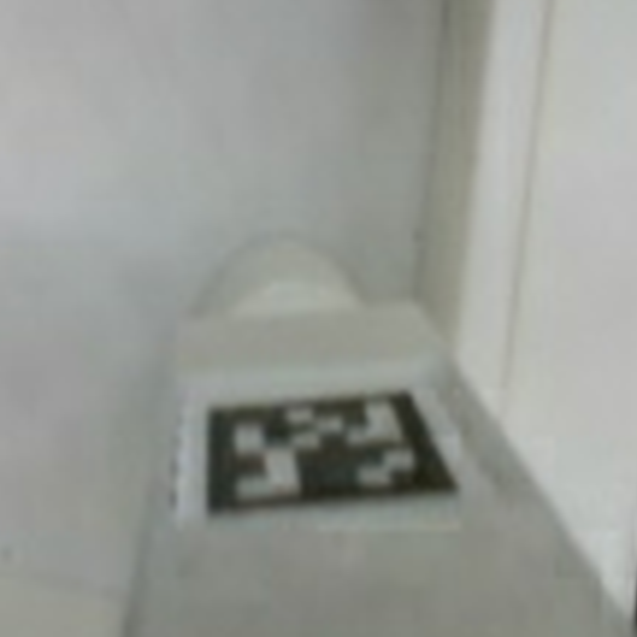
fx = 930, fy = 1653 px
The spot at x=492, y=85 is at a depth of 12 centimeters.
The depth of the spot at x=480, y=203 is 12 centimeters.
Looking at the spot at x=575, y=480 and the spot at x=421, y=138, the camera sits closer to the spot at x=575, y=480.
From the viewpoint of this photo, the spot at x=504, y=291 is 12 centimeters away.
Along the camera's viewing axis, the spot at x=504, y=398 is 12 centimeters out.
